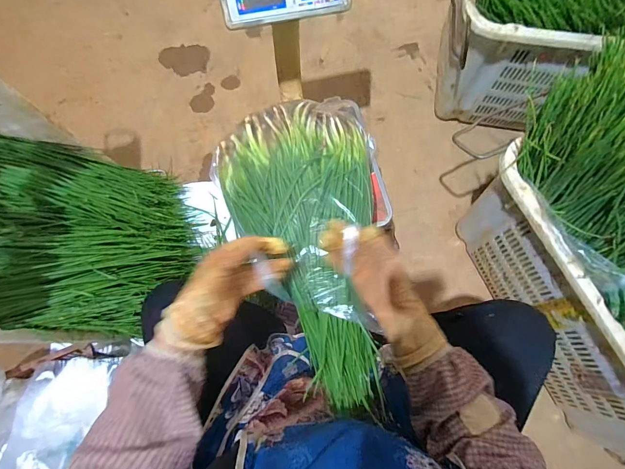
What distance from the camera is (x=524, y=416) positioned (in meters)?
0.476

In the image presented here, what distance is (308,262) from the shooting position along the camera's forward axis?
0.496 metres

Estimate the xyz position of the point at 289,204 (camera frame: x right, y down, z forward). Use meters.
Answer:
(-0.037, -0.047, 0.548)

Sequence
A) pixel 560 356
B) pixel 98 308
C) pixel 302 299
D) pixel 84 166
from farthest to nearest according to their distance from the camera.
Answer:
pixel 84 166
pixel 560 356
pixel 98 308
pixel 302 299

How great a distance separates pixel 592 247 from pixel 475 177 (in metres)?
0.501

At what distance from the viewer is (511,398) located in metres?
0.491

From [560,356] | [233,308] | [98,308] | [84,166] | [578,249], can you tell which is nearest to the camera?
[233,308]

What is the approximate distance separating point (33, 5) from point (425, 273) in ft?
5.311

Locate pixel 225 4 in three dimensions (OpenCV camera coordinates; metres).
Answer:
(-0.157, -0.412, 0.625)

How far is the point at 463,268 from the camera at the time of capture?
3.054 ft

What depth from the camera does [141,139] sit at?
106.0 centimetres

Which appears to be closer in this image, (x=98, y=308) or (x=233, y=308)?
(x=233, y=308)

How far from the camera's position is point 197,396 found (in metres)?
0.366

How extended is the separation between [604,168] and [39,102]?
1.441m

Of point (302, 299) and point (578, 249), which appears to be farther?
point (578, 249)

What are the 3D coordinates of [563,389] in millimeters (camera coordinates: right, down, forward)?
(553, 343, 751)

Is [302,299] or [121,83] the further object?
[121,83]

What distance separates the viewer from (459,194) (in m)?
1.003

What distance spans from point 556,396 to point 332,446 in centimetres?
73.1

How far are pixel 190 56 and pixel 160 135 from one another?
0.320 m

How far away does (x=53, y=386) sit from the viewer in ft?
2.165

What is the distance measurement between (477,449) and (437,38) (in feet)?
3.968

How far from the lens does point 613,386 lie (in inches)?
24.03
